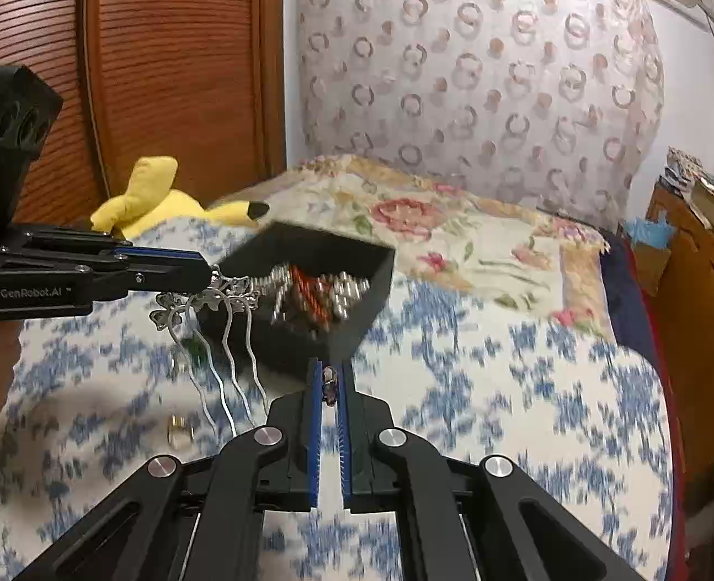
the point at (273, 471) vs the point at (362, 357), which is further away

the point at (362, 357)

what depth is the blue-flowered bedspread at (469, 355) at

roughly 10.8 inches

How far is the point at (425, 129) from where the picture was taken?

roughly 74.2 inches

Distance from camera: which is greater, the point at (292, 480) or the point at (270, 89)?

the point at (270, 89)

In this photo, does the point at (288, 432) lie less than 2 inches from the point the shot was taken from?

no

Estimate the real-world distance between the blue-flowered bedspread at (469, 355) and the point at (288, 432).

roughly 8.7 inches

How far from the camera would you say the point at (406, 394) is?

roughly 9.6 inches

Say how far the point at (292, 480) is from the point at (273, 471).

roughly 0.2 inches

